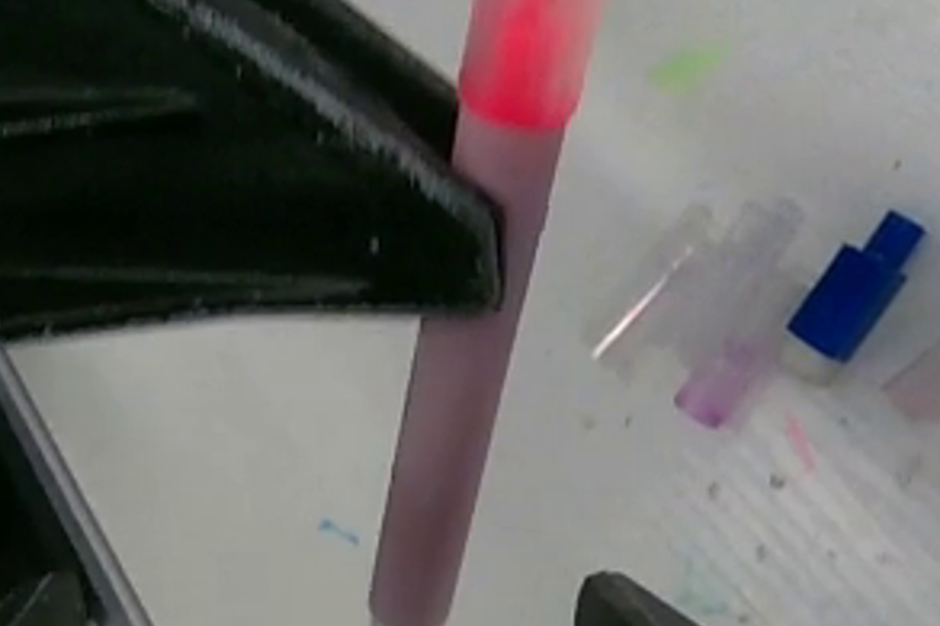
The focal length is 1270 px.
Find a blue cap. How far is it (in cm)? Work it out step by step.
Position in the image: (845, 303)
Opposite edges: (814, 347), (908, 218)
Size in the image = sqrt((908 - 814)^2 + (347 - 218)^2) = 160 px
True size: about 3.3 cm
Depth = focal length * true size / size in the image = 1270 * 3.3 / 160 = 26.2 cm
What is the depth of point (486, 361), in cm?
13.9
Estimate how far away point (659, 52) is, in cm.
31.4
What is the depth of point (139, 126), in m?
0.132
